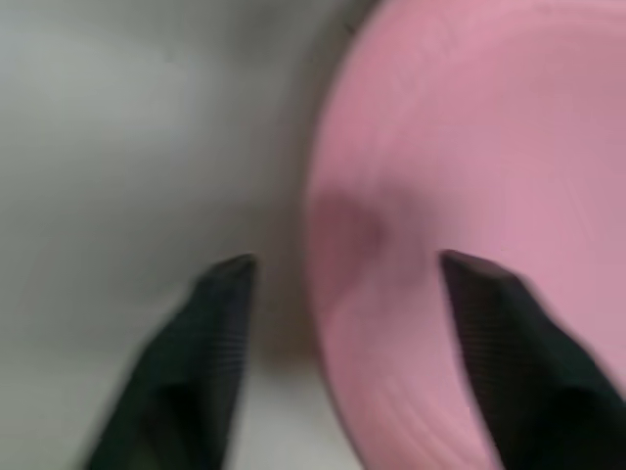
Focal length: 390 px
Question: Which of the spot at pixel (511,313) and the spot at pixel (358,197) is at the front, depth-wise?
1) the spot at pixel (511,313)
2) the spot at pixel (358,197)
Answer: 1)

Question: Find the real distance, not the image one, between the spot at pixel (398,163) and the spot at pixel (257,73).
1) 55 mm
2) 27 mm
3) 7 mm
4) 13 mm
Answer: 1)

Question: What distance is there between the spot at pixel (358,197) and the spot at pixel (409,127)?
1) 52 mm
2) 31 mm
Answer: 2)

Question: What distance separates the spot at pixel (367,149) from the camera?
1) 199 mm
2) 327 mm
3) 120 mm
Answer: 3)

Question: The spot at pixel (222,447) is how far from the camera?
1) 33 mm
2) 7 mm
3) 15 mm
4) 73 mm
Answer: 4)

